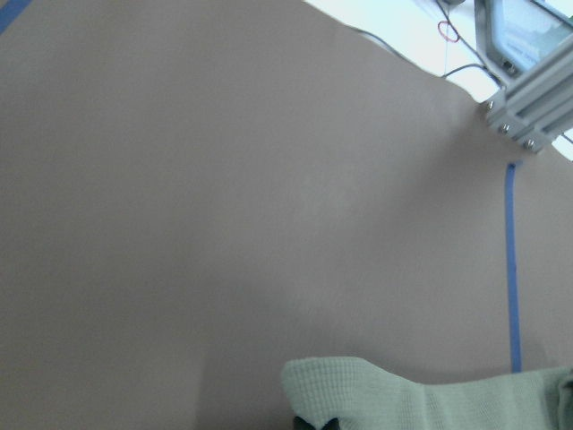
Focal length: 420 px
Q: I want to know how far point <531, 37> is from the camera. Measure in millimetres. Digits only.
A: 707
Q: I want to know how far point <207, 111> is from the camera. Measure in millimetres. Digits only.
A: 279
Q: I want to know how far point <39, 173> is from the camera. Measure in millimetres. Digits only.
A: 219
